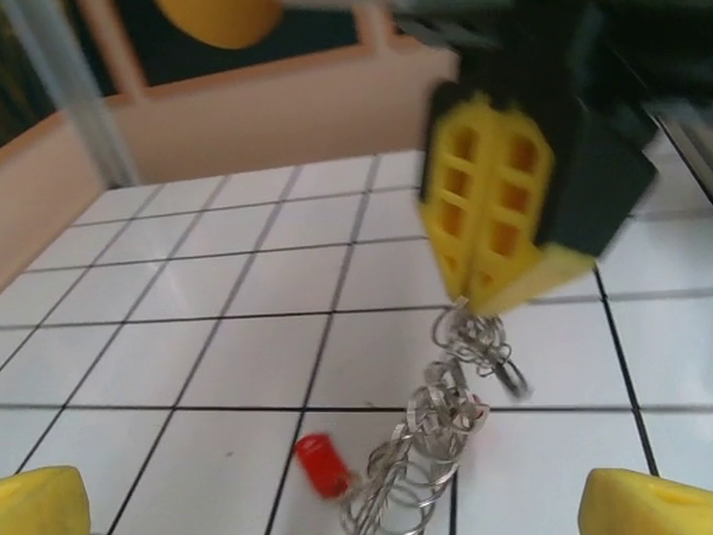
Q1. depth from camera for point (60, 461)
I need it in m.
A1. 0.367 meters.

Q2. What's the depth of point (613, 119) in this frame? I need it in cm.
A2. 15.6 centimeters.

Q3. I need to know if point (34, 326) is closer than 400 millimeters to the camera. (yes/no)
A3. No.

